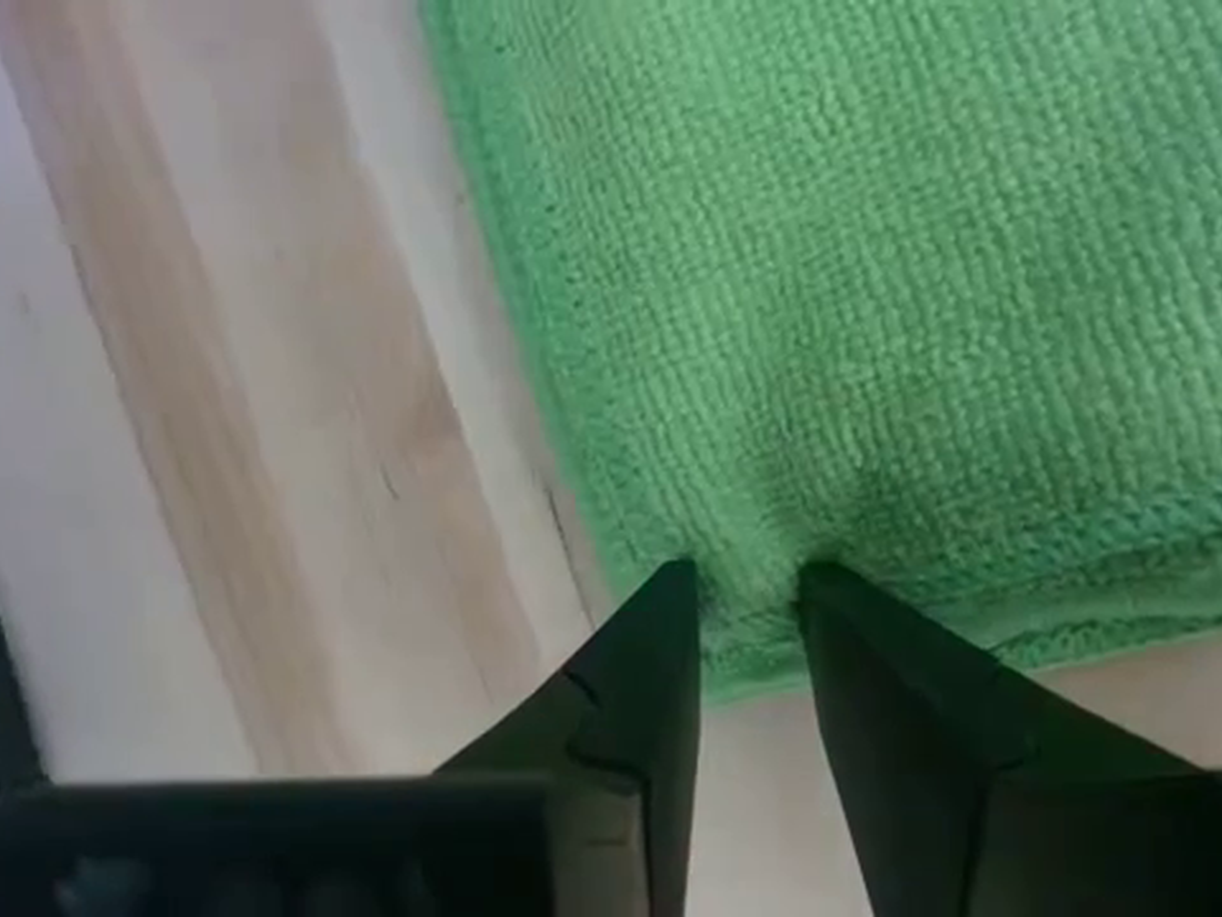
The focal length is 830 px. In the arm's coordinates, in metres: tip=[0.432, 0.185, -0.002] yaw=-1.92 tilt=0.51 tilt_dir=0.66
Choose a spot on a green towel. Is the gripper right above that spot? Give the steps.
Green towel: pixel (1032, 281)
Going straight down, the gripper lands at: (778, 594)
Offset right in the picture ≈ 0.030 m
Offset up in the picture ≈ 0.041 m
Picture right, in the arm's axes = (cos(yaw), sin(yaw)) = (cos(-1.92), sin(-1.92)) = (-0.342, -0.940)
Picture up, in the arm's axes = (-sin(yaw), cos(yaw)) = (0.940, -0.342)
Move = offset right × picture right + offset up × picture up = 0.030 × (-0.342, -0.940) + 0.041 × (0.940, -0.342) = (0.028, -0.042) m
Goal = tip + move = (0.432, 0.185) + (0.028, -0.042) = (0.460, 0.143) m
Distance to move = √(0.028² + (-0.042)²) = 0.050 m
Lined up (within 0.02 m)? 0.050 ≥ 0.02, so no
